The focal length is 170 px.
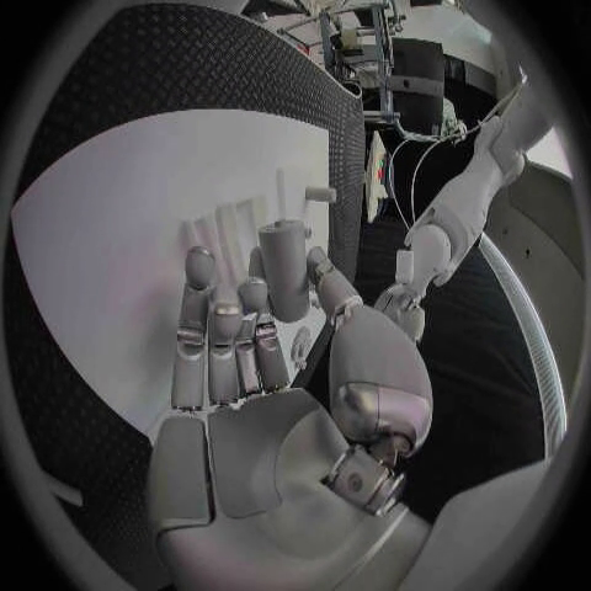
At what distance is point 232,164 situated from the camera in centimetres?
11.9

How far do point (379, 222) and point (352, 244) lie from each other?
6.020 ft

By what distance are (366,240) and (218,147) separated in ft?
6.31

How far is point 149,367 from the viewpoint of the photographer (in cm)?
9.6

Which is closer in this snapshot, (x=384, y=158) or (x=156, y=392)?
(x=156, y=392)

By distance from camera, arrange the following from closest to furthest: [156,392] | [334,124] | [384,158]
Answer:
[156,392] < [334,124] < [384,158]

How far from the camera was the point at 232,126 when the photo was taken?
0.11 metres

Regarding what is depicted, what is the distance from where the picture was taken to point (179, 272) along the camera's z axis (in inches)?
4.20

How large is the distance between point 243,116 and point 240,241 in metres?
0.10

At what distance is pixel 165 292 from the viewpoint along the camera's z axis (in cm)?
10.0

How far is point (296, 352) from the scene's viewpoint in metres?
0.31

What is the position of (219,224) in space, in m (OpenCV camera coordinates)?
(-0.059, -0.047, 0.126)

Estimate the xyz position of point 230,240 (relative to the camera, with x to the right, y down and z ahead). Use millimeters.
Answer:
(-54, -39, 140)

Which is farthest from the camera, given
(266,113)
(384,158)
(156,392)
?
(384,158)

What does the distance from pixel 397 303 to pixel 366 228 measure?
1880mm

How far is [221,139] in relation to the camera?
10.4 cm

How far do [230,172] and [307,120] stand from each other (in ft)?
0.52

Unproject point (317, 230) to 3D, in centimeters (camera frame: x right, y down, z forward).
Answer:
(4.5, -8.8, 27.7)

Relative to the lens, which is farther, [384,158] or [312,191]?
[384,158]

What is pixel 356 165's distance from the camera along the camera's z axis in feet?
1.34

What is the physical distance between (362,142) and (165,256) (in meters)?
0.59

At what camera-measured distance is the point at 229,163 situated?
117 mm
